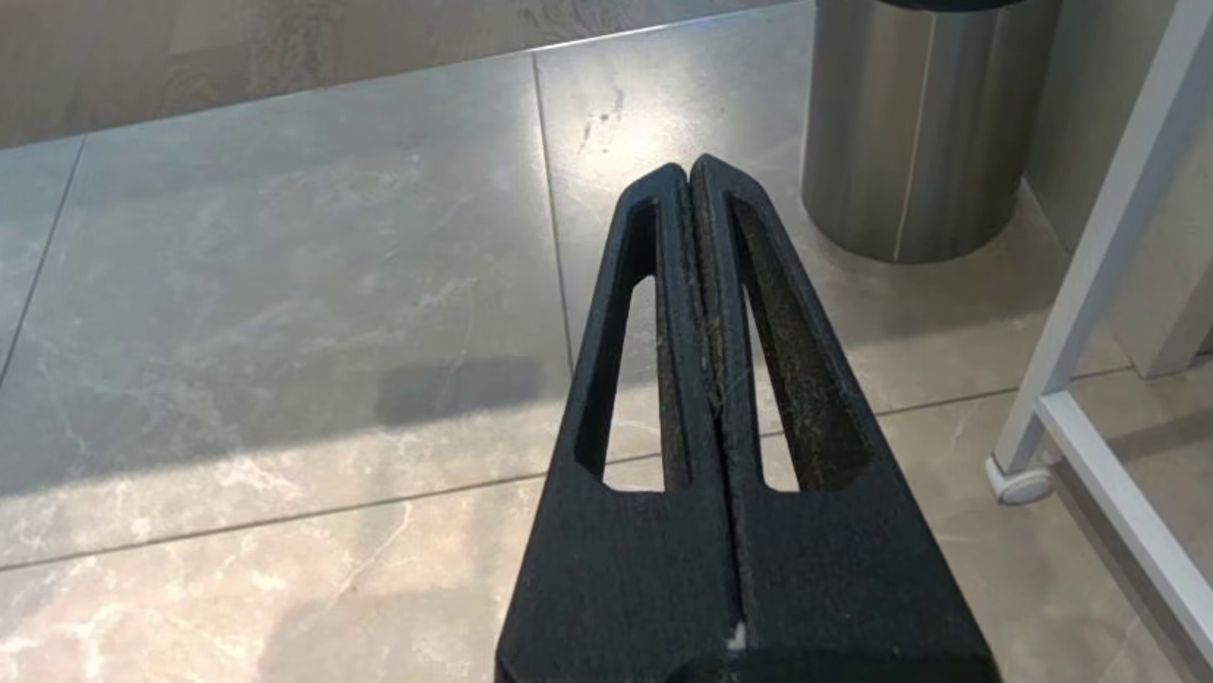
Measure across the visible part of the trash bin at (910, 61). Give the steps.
True size ~ 19.7 cm
Edge pixels: (815, 39), (1039, 92)
Size in pixels = sqrt((1039 - 815)**2 + (92 - 39)**2) = 230 px
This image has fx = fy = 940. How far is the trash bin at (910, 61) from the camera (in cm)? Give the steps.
Distance = focal length * true size / size in pixels = 940 * 19.7 / 230 = 80.5 cm
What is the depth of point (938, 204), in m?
0.88
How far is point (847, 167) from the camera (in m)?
0.90
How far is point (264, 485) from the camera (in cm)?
85.7
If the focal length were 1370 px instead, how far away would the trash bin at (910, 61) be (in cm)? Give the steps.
Distance = focal length * true size / size in pixels = 1370 * 19.7 / 230 = 117.3 cm
